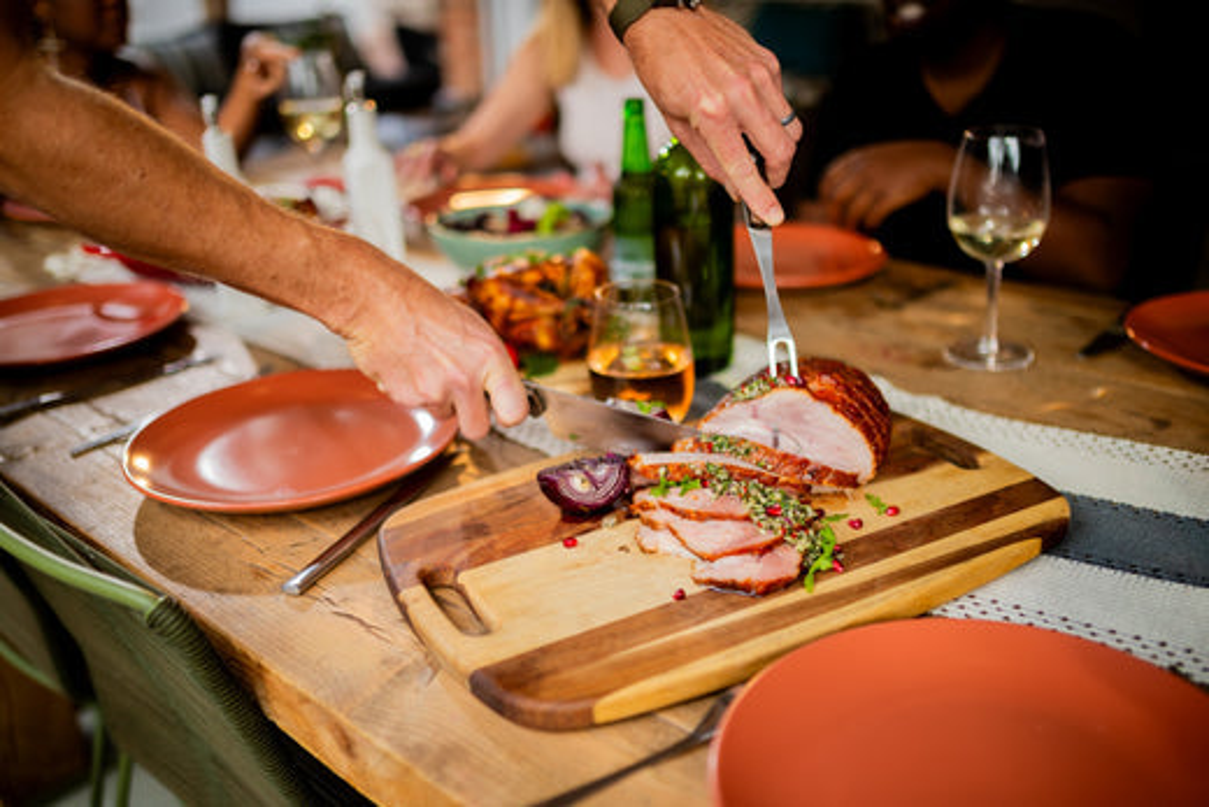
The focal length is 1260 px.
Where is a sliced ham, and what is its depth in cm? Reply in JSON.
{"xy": [812, 417], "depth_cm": 92.7}
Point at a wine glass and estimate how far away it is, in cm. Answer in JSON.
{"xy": [998, 224], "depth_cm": 108.9}
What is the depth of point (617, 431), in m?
0.96
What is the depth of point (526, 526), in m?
0.88
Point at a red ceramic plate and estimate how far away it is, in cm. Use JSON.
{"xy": [282, 445], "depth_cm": 98.8}
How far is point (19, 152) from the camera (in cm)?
82.7
